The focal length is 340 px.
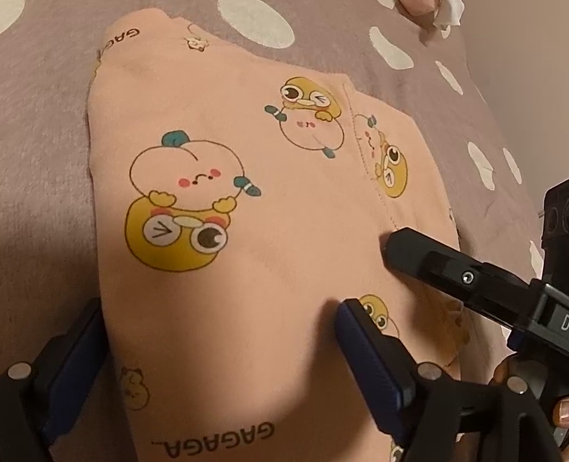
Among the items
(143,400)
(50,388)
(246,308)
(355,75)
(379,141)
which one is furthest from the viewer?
(355,75)

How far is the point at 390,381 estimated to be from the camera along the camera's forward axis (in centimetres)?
7.6

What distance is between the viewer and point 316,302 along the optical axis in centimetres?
11.6

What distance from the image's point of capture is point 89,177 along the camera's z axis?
107 millimetres

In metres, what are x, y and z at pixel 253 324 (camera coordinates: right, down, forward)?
(-0.009, 0.029, 0.100)

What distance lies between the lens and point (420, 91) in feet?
1.088

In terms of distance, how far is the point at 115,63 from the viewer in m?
0.110

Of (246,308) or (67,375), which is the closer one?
(67,375)

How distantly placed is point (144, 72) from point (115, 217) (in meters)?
0.060

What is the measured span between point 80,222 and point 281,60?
0.568ft

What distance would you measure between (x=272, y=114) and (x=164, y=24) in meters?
0.065

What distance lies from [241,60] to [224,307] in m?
0.114

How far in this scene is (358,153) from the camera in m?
0.165

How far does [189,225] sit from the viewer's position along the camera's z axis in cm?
10.1

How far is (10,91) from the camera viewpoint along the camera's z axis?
0.096m

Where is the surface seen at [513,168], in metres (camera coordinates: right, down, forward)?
(0.416, -0.102, 0.486)

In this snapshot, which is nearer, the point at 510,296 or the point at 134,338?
the point at 134,338

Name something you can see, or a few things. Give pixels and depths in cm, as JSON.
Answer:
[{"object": "peach garment", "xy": [230, 284], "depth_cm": 10.1}]
